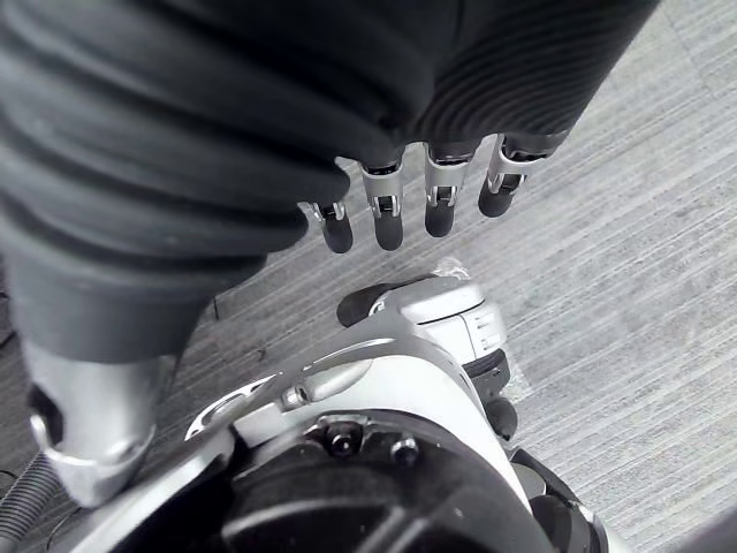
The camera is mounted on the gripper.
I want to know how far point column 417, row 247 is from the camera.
The camera is 58.5 centimeters from point column 417, row 247.

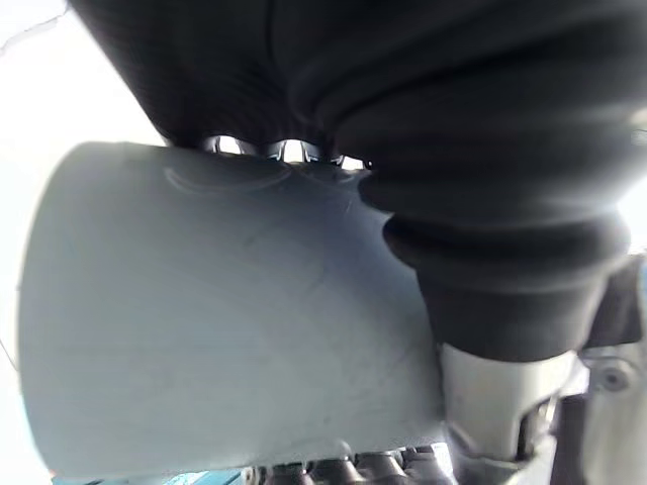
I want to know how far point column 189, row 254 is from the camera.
The camera is 7.5 centimeters from point column 189, row 254.

